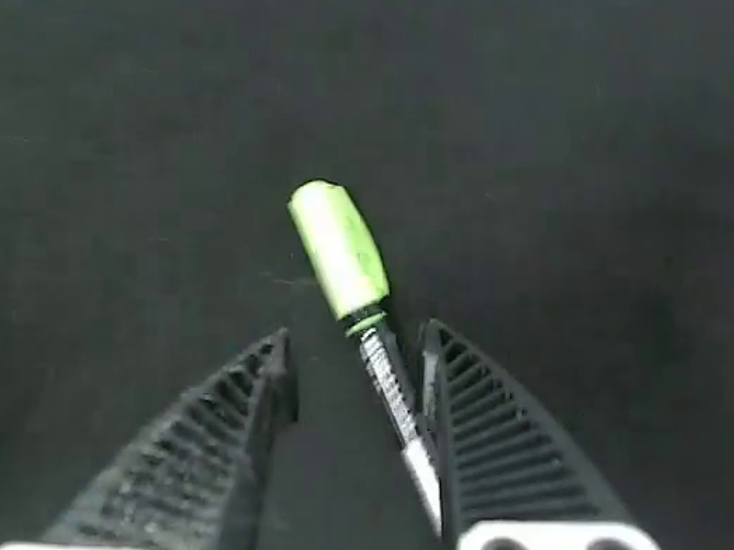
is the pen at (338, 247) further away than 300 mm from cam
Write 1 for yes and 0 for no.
0
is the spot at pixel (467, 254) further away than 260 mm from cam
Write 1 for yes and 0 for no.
0
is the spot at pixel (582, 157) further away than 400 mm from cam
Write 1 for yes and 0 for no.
0
